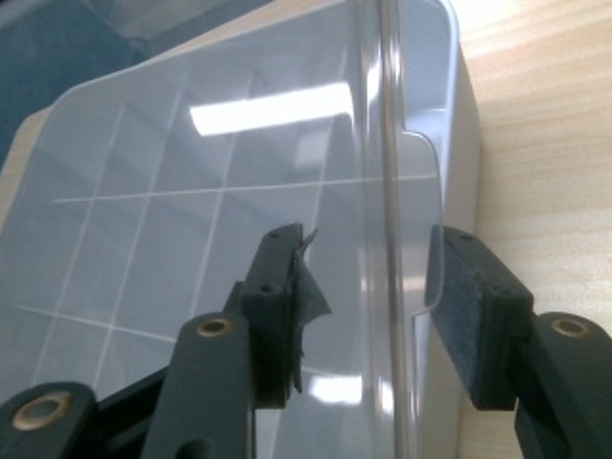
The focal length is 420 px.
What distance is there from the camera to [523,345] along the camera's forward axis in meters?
0.069

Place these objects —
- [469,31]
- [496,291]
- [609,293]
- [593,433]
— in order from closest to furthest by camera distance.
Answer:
[593,433], [496,291], [609,293], [469,31]

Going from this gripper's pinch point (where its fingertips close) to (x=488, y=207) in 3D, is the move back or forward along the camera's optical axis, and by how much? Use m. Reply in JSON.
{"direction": "forward", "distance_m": 0.093}

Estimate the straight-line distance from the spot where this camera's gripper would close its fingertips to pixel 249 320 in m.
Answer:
0.045

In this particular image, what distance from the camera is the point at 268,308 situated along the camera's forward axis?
0.075 metres

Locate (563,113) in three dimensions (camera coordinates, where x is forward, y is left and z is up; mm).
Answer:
(196, -126, 57)

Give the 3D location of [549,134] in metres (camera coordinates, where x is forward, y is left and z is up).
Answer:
(0.197, -0.120, 0.046)

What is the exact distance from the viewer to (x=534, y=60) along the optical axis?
0.210m

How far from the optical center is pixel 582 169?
0.608 feet

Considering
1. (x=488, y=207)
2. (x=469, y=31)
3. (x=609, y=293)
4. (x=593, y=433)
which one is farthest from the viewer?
(x=469, y=31)

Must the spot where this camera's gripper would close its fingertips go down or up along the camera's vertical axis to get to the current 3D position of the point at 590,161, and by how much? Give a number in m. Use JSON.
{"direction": "up", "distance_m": 0.038}

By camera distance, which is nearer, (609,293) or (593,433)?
(593,433)

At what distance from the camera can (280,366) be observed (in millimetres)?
75

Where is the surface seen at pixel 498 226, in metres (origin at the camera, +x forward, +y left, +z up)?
(0.201, -0.095, 0.001)

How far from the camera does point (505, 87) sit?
8.48 inches

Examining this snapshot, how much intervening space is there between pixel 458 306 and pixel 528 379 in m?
0.020

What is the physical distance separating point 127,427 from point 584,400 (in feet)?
0.214

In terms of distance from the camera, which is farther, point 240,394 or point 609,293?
point 609,293

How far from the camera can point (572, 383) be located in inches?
2.16

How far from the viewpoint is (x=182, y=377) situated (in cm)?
5.9

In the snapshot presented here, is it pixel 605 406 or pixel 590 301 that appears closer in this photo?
pixel 605 406

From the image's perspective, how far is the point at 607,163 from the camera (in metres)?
0.180

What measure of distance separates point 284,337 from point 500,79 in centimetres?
20.6

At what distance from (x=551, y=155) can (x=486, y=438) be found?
5.27 inches

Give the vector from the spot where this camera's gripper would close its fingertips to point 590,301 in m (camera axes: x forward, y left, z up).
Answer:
(0.060, -0.107, -0.024)

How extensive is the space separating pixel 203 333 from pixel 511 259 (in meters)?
0.169
